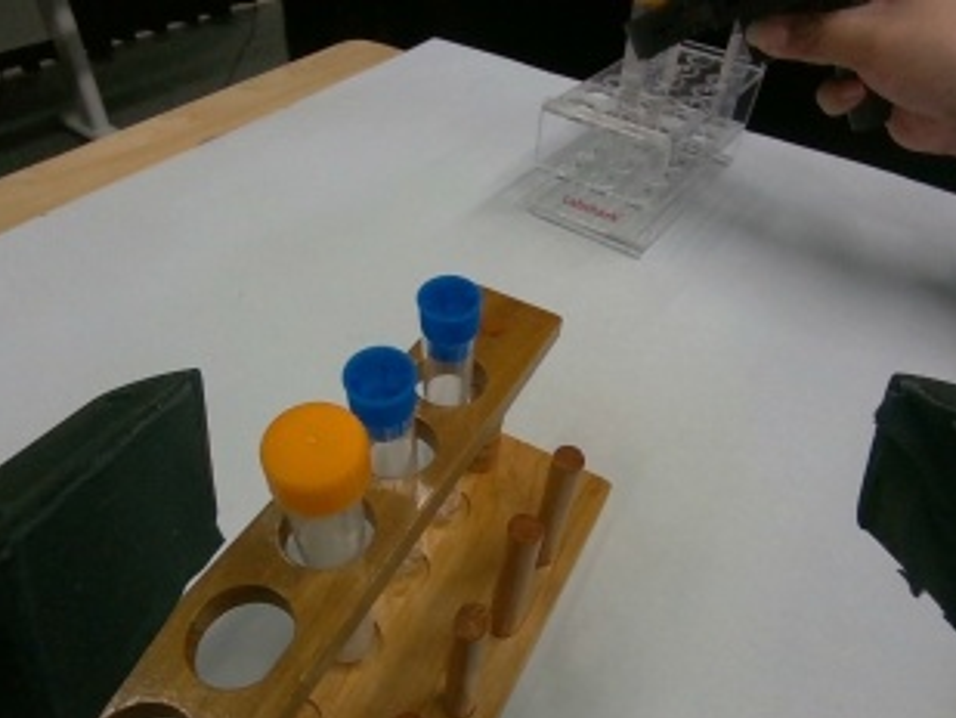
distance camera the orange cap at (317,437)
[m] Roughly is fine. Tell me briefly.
From the viewpoint of this photo, the orange cap at (317,437) is 0.13m away.
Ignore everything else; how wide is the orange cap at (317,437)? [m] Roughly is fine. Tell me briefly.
Width-wise, the orange cap at (317,437) comes in at 0.02m.
